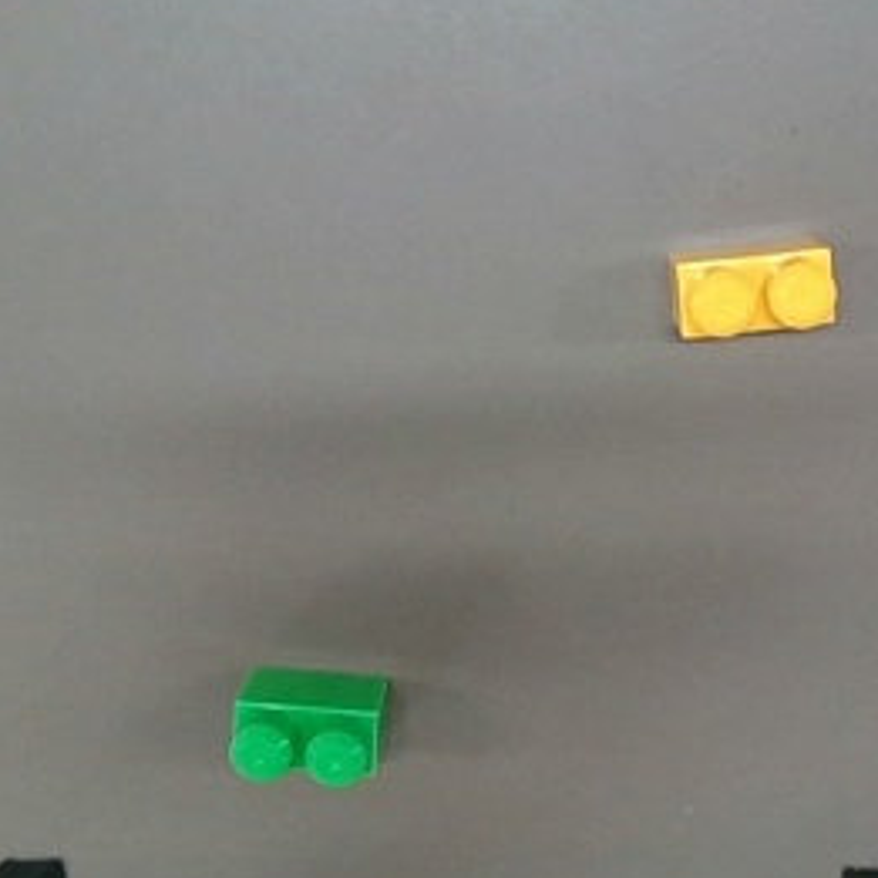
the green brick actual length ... 66 millimeters.
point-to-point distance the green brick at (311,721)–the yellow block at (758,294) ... 265 millimeters.
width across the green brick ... 46 millimeters.
